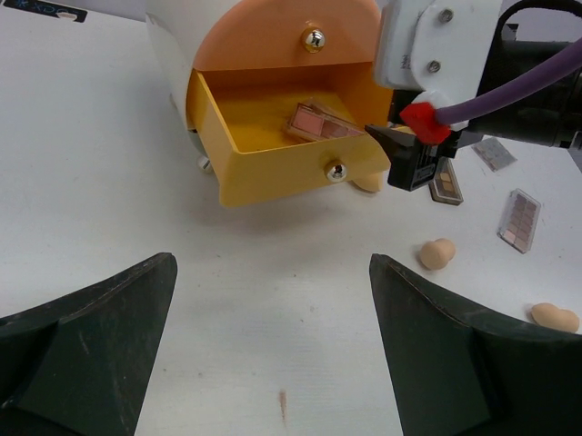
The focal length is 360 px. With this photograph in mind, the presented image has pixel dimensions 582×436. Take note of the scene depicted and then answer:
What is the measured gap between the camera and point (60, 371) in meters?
0.076

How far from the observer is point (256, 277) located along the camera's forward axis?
0.422 meters

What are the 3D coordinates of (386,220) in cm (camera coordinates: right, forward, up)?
(15.1, 52.6, 0.2)

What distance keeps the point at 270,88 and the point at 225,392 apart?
35.3 centimetres

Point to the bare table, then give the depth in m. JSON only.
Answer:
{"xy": [271, 272], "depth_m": 0.431}

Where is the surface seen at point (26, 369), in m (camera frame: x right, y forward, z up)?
(-0.048, 0.066, -0.028)

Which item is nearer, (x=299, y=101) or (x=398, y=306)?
(x=398, y=306)

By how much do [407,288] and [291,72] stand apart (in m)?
0.399

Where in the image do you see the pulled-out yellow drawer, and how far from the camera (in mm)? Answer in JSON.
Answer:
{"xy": [273, 177], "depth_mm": 334}

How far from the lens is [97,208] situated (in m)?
0.412

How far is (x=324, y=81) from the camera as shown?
1.572 ft

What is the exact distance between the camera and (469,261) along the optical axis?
0.529 meters

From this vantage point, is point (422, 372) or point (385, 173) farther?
point (385, 173)

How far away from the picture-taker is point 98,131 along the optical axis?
46.7 centimetres

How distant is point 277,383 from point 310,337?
6.2 cm

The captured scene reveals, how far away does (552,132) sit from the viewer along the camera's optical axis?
197 mm

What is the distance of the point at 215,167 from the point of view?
13.33 inches

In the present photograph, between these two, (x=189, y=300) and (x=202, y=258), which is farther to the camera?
(x=202, y=258)

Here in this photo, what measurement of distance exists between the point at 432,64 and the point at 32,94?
0.517 m
